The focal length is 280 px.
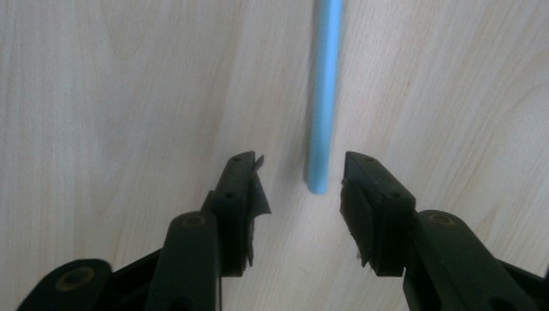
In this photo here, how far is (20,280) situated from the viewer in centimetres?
15.1

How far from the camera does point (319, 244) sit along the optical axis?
0.498 ft

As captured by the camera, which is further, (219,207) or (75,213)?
(75,213)

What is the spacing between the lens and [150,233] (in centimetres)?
14.6

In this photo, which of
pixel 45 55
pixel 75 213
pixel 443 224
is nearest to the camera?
pixel 443 224

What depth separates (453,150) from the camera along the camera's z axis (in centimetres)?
14.0

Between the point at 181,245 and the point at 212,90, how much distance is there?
0.277 feet

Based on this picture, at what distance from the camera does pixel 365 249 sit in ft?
0.250

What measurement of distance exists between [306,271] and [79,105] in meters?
0.141

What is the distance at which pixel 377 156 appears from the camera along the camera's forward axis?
0.457 feet

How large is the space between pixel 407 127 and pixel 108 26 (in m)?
0.143

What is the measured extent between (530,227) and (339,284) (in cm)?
10.8

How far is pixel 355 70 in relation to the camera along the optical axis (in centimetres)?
12.8

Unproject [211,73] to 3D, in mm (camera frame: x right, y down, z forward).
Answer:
(-28, -37, 126)

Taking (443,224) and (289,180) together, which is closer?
(443,224)

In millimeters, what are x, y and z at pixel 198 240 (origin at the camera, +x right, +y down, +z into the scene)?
(-17, 19, 62)

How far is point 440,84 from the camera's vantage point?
13.1cm

